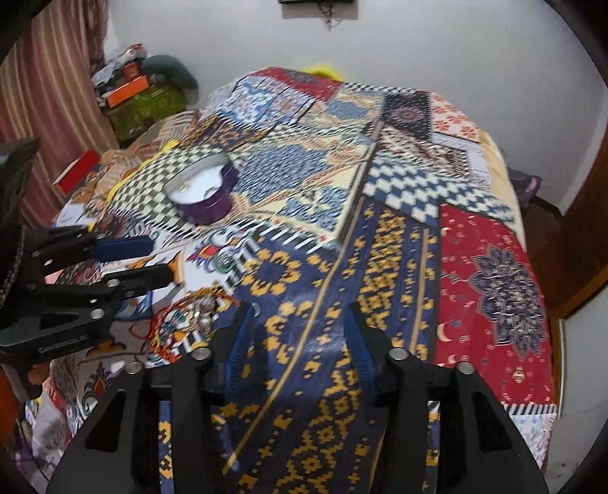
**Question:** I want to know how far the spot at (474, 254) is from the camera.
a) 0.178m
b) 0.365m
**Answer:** a)

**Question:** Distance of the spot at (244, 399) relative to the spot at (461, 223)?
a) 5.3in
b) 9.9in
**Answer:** b)

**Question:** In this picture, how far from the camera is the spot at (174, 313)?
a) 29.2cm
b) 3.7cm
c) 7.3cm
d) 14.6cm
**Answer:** d)

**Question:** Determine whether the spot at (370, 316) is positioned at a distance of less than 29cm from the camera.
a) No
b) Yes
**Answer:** b)

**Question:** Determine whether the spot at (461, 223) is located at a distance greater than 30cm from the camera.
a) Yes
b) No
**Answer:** b)

